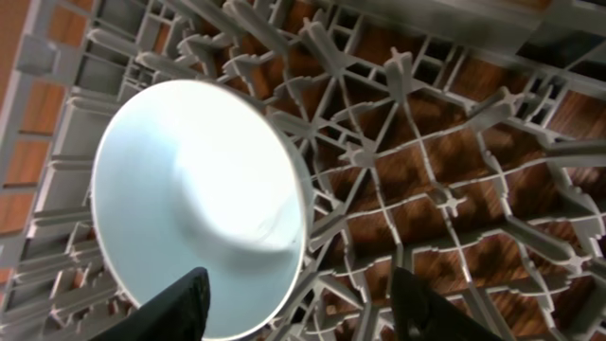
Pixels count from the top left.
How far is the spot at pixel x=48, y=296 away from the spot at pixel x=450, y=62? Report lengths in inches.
~18 inches

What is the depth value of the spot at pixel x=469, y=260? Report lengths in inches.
~9 inches

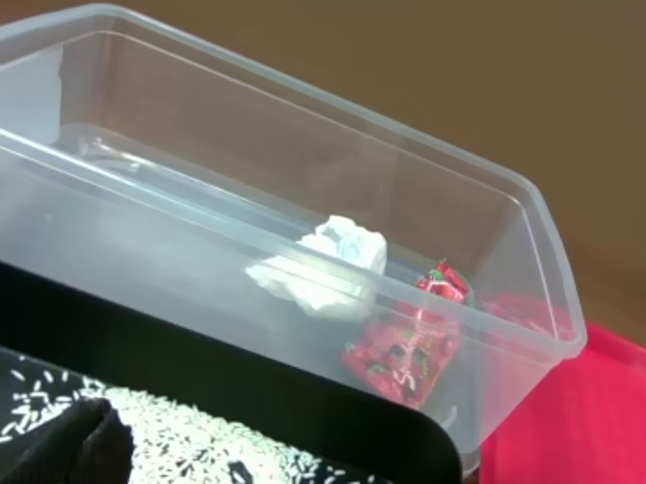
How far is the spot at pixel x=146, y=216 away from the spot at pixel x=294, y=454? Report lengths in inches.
~5 inches

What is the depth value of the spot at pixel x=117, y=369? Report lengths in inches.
~11 inches

